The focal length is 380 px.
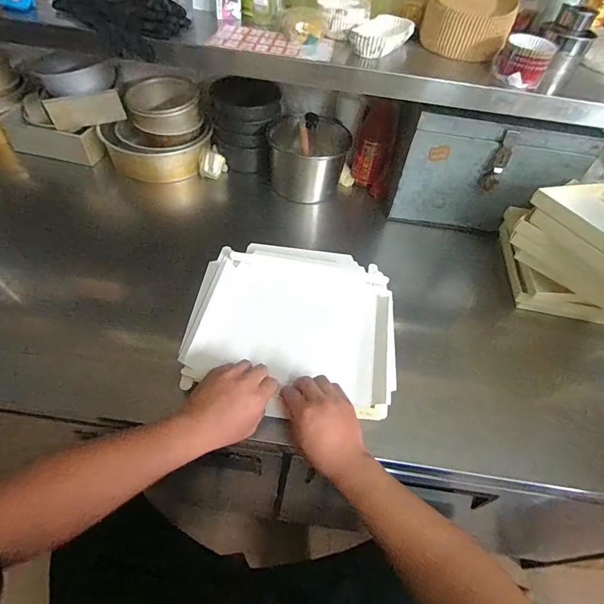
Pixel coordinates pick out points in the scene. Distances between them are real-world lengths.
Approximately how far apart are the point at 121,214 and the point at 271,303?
589 mm

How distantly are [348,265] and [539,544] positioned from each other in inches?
38.18

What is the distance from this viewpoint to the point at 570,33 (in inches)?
25.82

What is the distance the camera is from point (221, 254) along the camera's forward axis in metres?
0.746

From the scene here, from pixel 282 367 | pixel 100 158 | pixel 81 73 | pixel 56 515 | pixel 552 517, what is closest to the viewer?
pixel 56 515

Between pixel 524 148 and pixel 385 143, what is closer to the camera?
pixel 524 148

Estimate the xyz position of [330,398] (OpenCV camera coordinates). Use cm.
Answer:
(3.8, 12.8, 50.9)

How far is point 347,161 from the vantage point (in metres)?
0.928

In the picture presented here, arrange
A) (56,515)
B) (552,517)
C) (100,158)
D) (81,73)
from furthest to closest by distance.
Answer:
1. (552,517)
2. (100,158)
3. (81,73)
4. (56,515)

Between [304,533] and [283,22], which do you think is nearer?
[283,22]

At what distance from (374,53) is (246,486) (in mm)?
1141

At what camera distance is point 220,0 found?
26.89 inches

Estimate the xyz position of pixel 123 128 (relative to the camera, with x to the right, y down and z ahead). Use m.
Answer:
(-0.428, -0.414, 0.915)

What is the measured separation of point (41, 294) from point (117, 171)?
24.82 inches

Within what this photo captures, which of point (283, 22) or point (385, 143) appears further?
point (385, 143)

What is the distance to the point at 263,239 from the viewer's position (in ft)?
3.289

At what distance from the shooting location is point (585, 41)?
659 millimetres

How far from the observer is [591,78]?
712 millimetres

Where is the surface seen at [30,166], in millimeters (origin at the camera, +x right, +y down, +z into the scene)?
(-693, -346, 976)

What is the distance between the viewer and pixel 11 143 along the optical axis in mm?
924

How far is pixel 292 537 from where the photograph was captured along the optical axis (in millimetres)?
1120

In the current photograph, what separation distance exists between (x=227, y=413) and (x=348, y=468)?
16.2 cm

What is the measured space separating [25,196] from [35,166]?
4.75 inches
